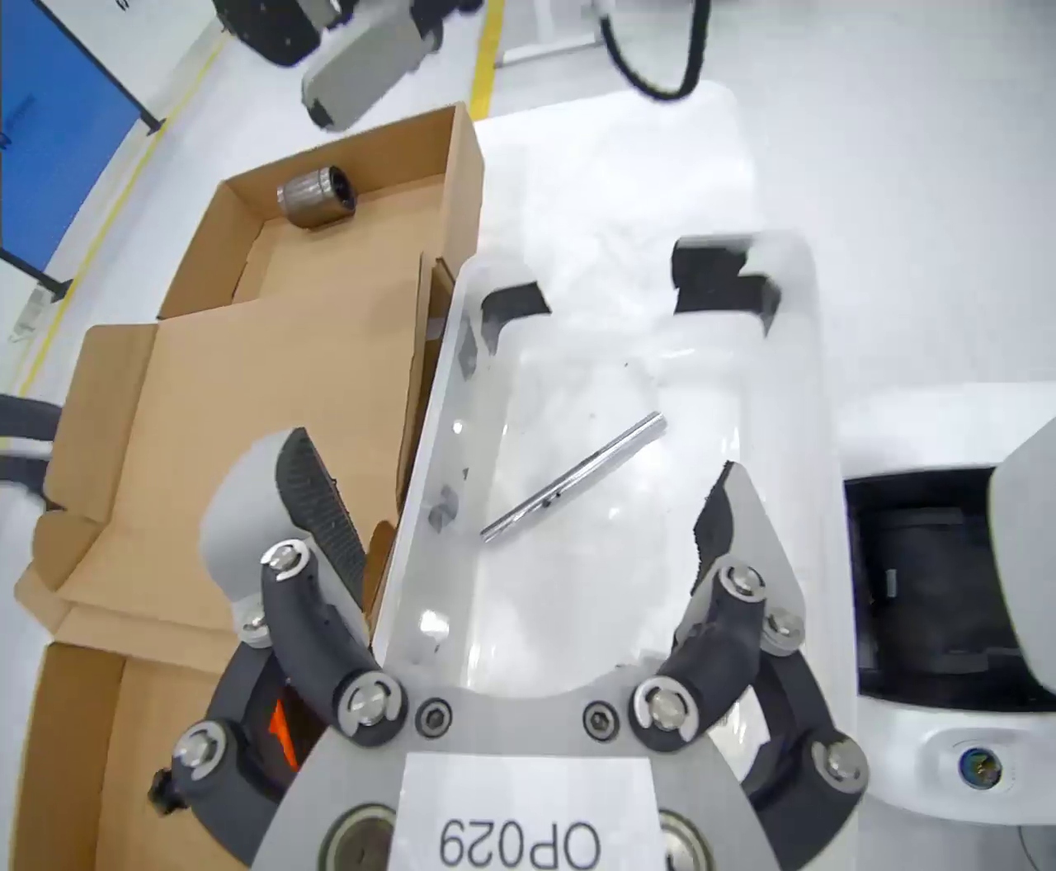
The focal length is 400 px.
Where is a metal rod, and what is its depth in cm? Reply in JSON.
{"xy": [577, 478], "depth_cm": 28.2}
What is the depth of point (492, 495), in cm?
29.3
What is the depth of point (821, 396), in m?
0.186
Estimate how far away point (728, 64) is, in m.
1.345
